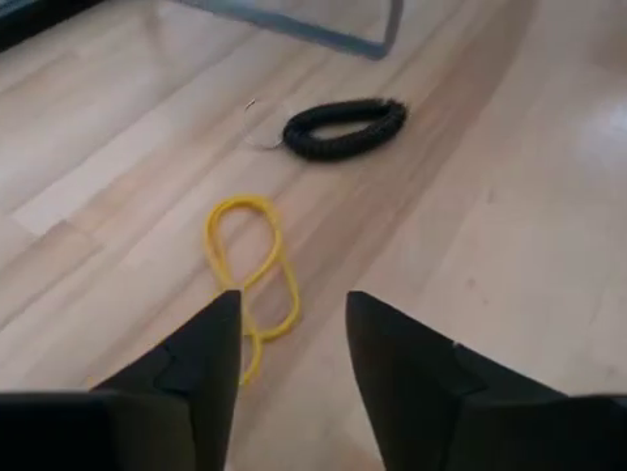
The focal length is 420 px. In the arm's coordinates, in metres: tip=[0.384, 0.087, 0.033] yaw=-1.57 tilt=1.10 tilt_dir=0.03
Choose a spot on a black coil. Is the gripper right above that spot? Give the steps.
Black coil: at (383, 111)
Going straight down, the gripper lands at: (296, 373)
Gap right in the image ≈ 0.050 m
Gap up in the image ≈ 0.124 m
Image right, in the arm's axes = (cos(yaw), sin(yaw)) = (cos(-1.57), sin(-1.57)) = (0.001, -1.000)
Image up, in the arm's axes = (-sin(yaw), cos(yaw)) = (1.000, 0.001)
Move = gap right · image right + gap up · image up = 0.050 · (0.001, -1.000) + 0.124 · (1.000, 0.001) = (0.124, -0.050) m
Target = tip + move = (0.384, 0.087) + (0.124, -0.050) = (0.508, 0.037) m
Length of the move = √(0.124² + (-0.050)²) = 0.134 m
Lined up (within 0.02 m)? 0.134 ≥ 0.02, so no
